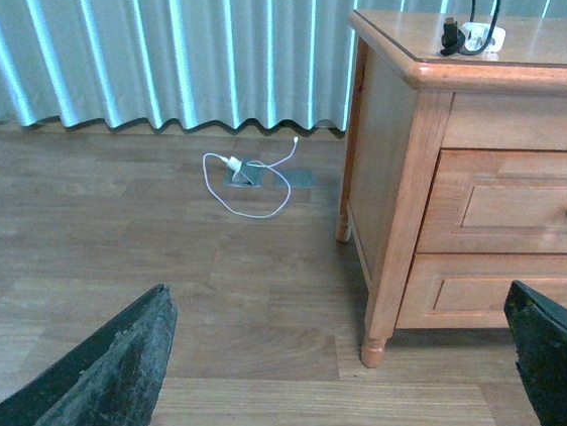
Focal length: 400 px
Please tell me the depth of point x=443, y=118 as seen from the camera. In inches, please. 16.5in
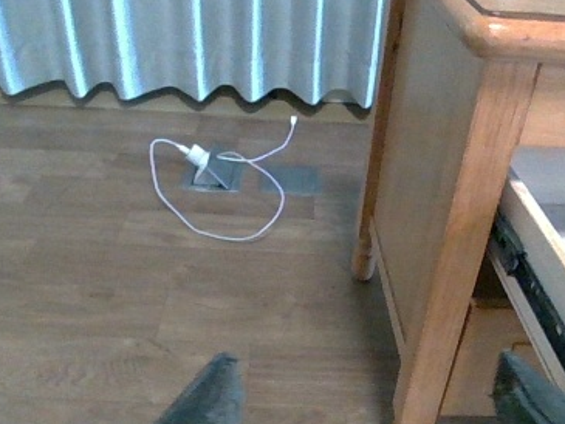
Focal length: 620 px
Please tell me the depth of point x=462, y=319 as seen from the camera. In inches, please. 21.1in
